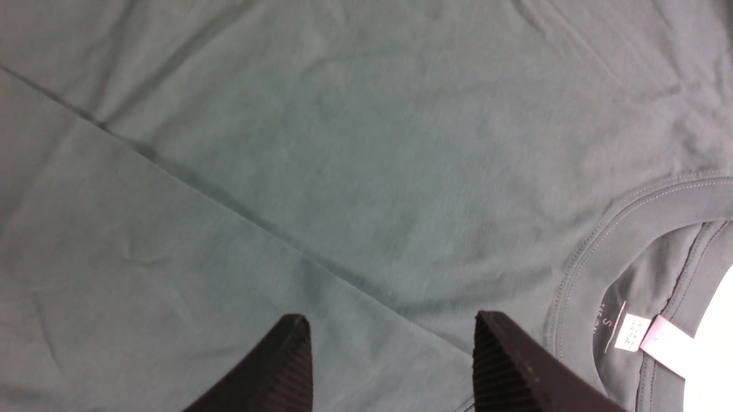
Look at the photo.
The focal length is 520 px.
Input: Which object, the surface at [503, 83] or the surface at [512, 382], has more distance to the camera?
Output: surface at [503, 83]
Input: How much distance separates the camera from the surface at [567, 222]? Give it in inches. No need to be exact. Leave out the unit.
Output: 11
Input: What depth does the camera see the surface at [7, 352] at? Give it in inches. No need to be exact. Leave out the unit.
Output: 10
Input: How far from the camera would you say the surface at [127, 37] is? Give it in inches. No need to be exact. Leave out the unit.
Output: 10
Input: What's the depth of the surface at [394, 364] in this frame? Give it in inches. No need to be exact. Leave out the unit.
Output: 11
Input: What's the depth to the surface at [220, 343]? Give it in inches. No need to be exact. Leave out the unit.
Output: 10
